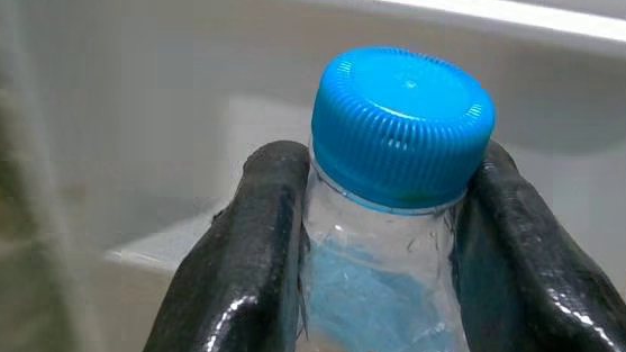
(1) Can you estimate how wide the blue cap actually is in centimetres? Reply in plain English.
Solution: It measures about 3.0 cm.
